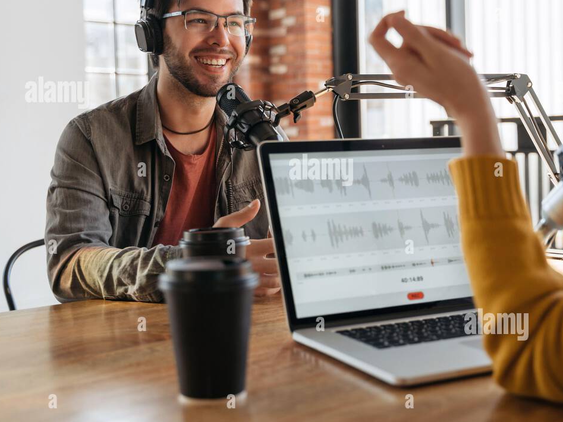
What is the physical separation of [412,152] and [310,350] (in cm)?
35

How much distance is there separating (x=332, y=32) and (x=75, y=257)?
12.7ft

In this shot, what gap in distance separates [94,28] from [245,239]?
3.62m

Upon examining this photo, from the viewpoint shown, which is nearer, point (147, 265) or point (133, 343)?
point (133, 343)

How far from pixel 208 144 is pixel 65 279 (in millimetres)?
554

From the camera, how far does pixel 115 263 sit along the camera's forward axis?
123 centimetres

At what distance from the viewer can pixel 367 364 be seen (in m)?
0.75

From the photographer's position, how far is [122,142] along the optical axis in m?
1.57

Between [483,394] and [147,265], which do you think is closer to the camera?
[483,394]

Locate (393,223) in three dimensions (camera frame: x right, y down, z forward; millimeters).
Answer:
(155, 18, 1000)

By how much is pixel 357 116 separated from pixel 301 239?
403 centimetres

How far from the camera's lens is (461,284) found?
102 centimetres

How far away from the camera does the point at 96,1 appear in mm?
4317

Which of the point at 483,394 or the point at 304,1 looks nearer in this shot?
the point at 483,394

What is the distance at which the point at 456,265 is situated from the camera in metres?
1.03

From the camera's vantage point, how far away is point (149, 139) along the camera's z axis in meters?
1.59

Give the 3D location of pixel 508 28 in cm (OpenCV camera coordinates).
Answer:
(142, -114, 447)

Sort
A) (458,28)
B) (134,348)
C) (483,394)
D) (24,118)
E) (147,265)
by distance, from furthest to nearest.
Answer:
1. (458,28)
2. (24,118)
3. (147,265)
4. (134,348)
5. (483,394)

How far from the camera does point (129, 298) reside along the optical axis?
1.23 meters

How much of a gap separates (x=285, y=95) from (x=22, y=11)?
1.77 metres

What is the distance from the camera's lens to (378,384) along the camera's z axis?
2.37 ft

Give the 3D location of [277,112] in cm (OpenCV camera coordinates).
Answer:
(-1, -16, 115)

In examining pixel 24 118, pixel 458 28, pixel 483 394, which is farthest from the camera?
pixel 458 28
